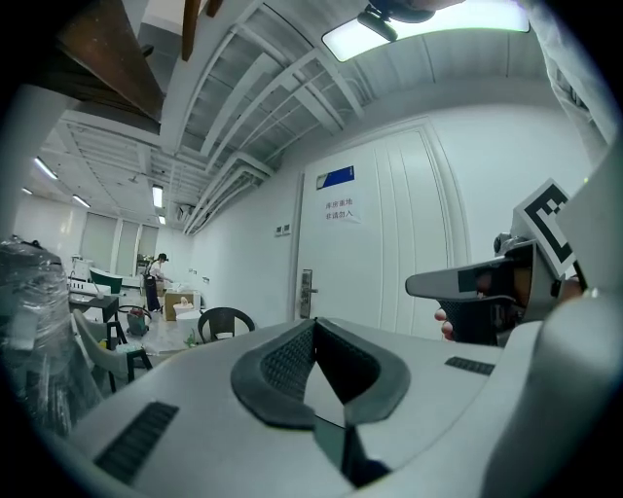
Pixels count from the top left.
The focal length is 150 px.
closer: the spot at pixel [326, 219] or the spot at pixel [276, 246]: spot at pixel [326, 219]
depth at the spot at pixel [243, 253] (cm): 175.9
range the spot at pixel [243, 253] to the spot at pixel [326, 219] (cm): 127.6
sensor-to-spot at pixel [326, 132] distance (cm): 119.6
depth of the spot at pixel [285, 138] (cm): 145.7
camera range to the spot at pixel [320, 151] (cm): 119.9
